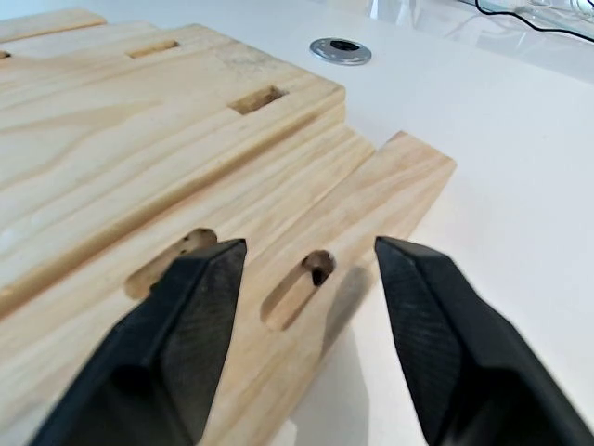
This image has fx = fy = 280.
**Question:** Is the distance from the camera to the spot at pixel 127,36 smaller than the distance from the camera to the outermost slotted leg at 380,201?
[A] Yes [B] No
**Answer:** B

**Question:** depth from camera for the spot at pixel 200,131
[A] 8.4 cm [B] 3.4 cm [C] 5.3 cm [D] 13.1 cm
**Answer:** D

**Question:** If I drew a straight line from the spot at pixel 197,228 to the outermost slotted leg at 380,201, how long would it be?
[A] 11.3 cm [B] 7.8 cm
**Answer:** B

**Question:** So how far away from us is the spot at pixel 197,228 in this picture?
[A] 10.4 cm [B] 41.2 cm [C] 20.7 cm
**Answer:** A

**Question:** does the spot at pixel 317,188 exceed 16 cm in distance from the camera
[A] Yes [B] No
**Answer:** B

